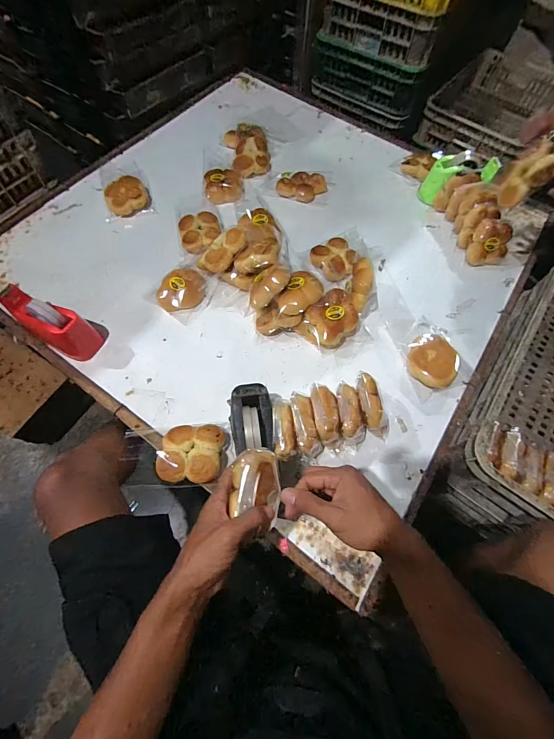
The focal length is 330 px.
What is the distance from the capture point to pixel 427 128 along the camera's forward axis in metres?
1.27

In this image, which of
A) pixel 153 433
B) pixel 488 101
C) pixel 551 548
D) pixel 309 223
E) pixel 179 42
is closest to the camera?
pixel 551 548

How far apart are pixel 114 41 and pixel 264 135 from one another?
46.8 cm

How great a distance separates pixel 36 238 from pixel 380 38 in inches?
46.82

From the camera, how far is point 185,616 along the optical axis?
31.9 centimetres

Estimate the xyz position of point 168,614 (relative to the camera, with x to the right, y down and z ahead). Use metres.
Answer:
(-0.102, 0.231, 0.311)

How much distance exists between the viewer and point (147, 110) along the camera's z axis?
1.07 m

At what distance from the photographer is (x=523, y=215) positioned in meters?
0.96

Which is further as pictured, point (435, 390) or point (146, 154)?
point (146, 154)

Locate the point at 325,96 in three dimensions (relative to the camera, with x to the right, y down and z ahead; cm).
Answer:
(18.5, -104.2, 125.2)

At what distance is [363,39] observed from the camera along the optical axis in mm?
1058

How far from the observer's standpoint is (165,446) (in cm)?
59.6

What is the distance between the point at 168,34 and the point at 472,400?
4.392 feet

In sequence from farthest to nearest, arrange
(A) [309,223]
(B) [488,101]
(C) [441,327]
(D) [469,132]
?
(B) [488,101] > (D) [469,132] > (A) [309,223] > (C) [441,327]

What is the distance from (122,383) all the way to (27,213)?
1.961 ft

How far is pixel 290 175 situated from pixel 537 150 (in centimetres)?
58.4

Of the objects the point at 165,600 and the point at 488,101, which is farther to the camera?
the point at 488,101

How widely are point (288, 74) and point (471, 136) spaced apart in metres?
0.72

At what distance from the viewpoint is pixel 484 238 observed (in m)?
0.81

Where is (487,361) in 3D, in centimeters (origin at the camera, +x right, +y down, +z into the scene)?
(46.0, -1.6, 71.8)

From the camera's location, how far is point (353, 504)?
349 millimetres

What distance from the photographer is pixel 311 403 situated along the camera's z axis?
593 millimetres

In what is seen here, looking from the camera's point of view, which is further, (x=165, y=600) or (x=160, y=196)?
(x=160, y=196)
